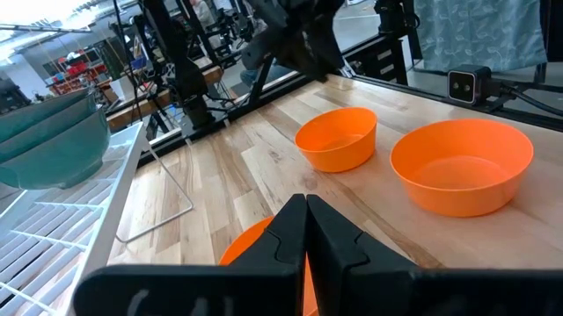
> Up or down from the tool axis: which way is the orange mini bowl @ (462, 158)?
In the gripper frame, the vertical direction toward the orange mini bowl @ (462, 158) is down.
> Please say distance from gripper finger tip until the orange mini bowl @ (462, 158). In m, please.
The straight-line distance between the gripper tips and the orange mini bowl @ (462, 158) is 0.294 metres.
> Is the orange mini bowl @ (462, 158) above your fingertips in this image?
Yes.
